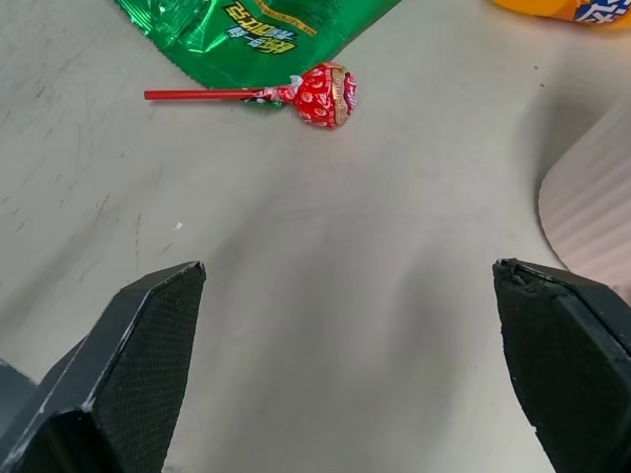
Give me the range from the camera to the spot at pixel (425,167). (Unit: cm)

about 18.3 centimeters

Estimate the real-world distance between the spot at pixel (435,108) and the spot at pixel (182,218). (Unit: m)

about 0.129 meters

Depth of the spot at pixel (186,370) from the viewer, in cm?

about 8.6 centimeters

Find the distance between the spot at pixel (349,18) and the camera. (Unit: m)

about 0.208 meters

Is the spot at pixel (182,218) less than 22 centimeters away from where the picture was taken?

yes

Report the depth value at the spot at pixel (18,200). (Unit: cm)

about 14.7 centimeters

